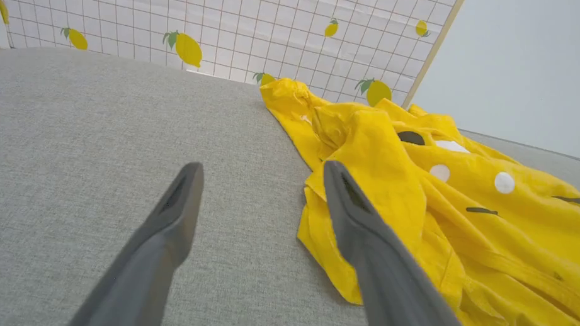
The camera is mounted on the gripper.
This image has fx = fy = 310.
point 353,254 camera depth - 3.3in
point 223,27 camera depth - 32.4in
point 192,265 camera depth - 7.2in
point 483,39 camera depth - 41.1in
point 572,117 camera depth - 48.5in
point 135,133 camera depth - 10.2in
